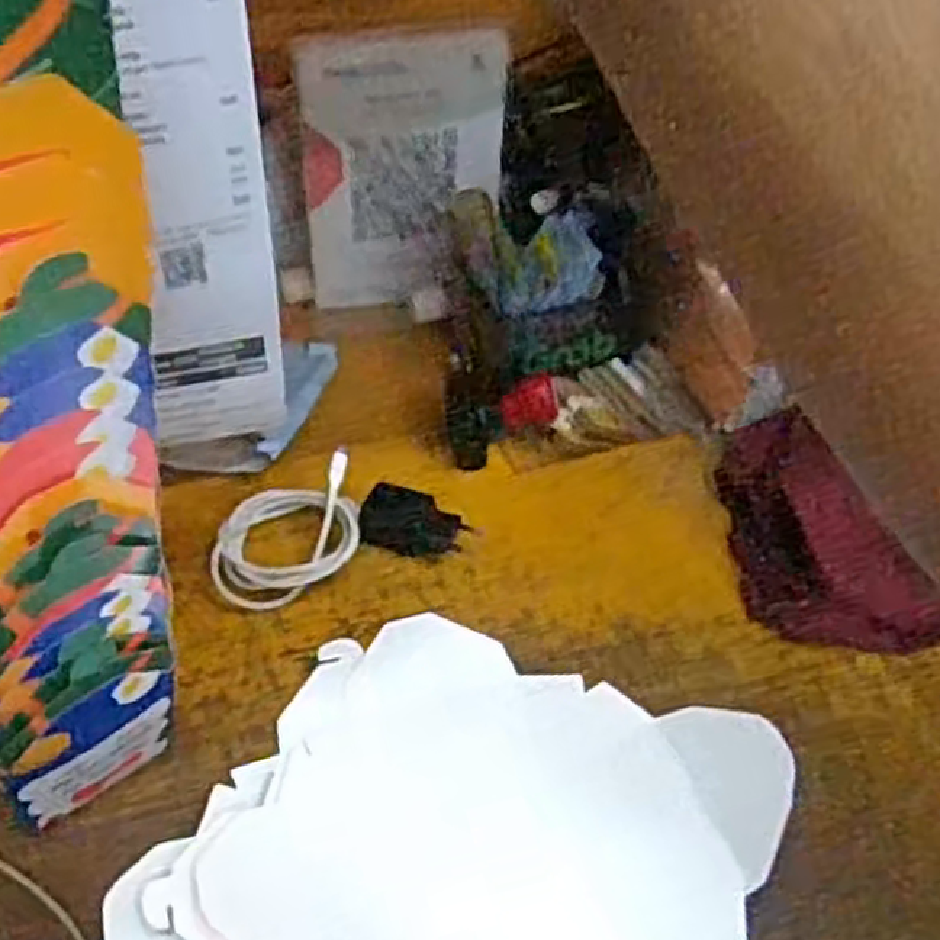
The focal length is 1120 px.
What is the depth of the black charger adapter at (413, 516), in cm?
71.7
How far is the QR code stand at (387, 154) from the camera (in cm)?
80.9
